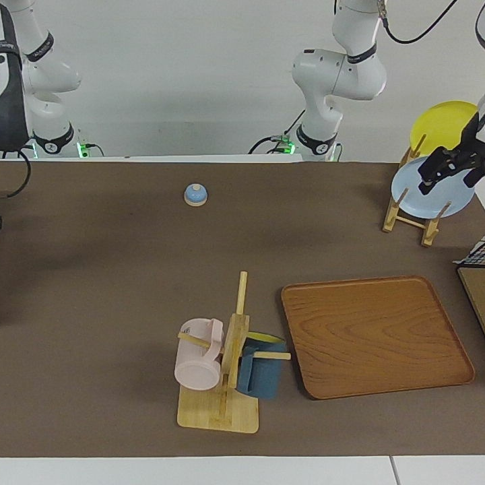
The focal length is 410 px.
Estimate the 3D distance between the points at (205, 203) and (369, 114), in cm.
119.3
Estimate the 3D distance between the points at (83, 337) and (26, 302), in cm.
16.6
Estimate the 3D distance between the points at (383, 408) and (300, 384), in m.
0.17
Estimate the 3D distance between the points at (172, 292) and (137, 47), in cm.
107.4
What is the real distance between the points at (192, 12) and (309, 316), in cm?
116.7
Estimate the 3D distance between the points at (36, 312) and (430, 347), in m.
0.89
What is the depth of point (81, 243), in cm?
106.8
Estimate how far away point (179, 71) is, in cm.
168.2
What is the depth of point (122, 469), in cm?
77.0
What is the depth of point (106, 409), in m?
0.83
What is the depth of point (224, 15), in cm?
150.2
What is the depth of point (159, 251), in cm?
105.6
